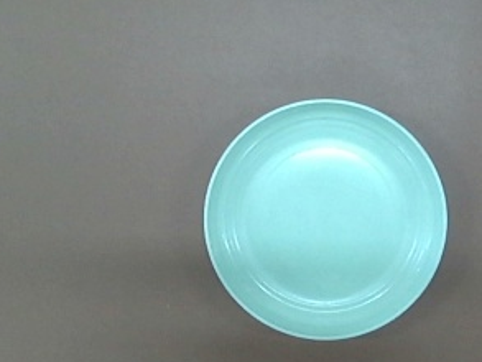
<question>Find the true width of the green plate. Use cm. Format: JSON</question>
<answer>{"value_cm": 19.8}</answer>
